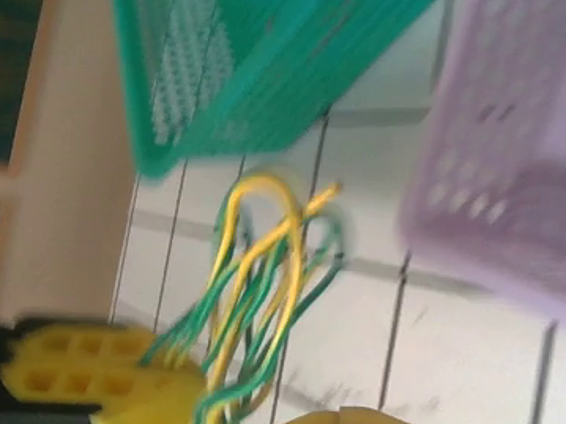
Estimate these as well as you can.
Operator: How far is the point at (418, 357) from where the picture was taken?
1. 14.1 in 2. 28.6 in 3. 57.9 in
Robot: 1. 14.1 in
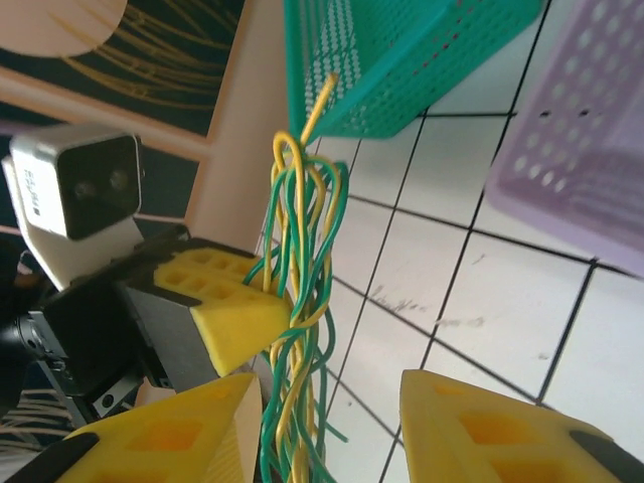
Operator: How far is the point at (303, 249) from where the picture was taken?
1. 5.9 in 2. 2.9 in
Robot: 1. 5.9 in
